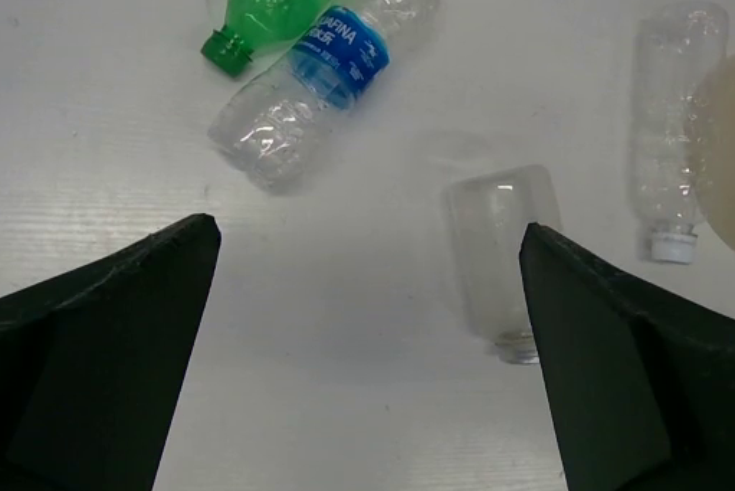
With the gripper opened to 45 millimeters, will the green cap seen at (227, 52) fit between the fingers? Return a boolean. true
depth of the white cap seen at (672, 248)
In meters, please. 0.422 meters, roughly.
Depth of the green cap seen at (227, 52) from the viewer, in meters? Around 0.365 meters.
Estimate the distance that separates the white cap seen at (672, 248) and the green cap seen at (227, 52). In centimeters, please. Best guess: 34.9 centimeters.
